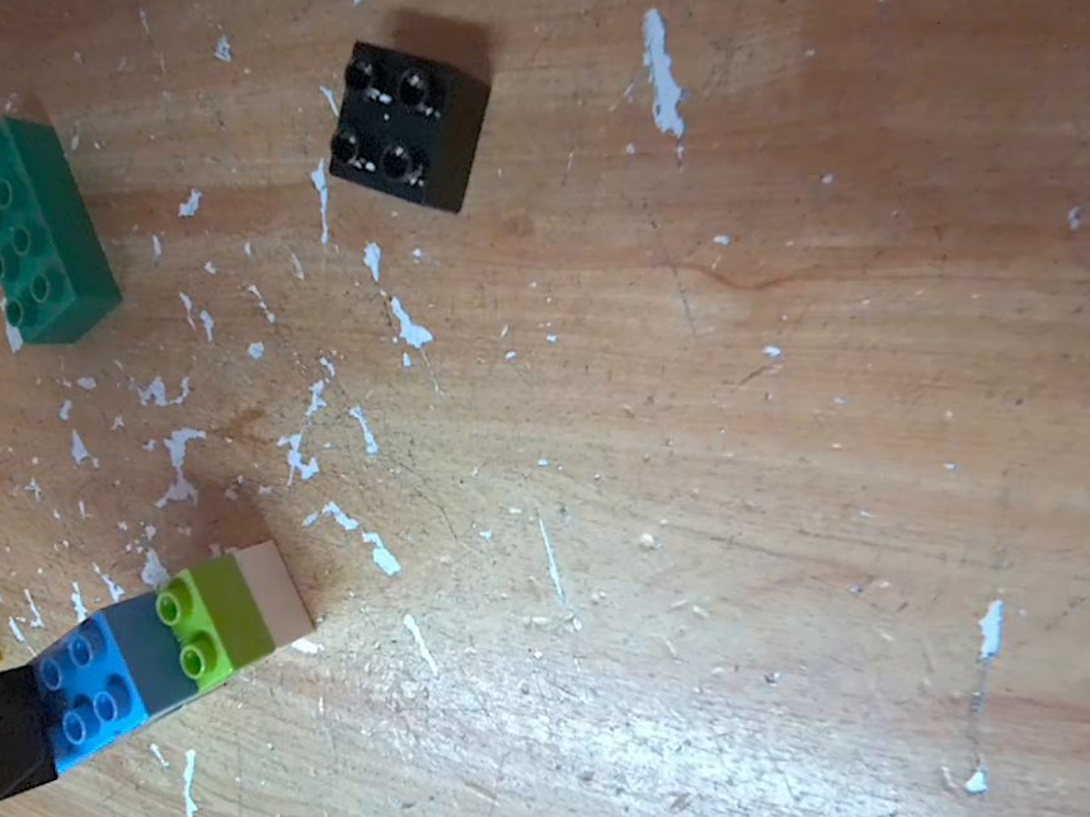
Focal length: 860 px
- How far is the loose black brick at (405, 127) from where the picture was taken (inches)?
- About 8.5 inches.
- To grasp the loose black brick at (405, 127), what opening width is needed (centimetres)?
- That'd be about 3.7 centimetres.
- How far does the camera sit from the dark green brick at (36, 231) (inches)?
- Its depth is about 11.1 inches.
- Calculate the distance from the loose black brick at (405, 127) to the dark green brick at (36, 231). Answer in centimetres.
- About 14.4 centimetres.
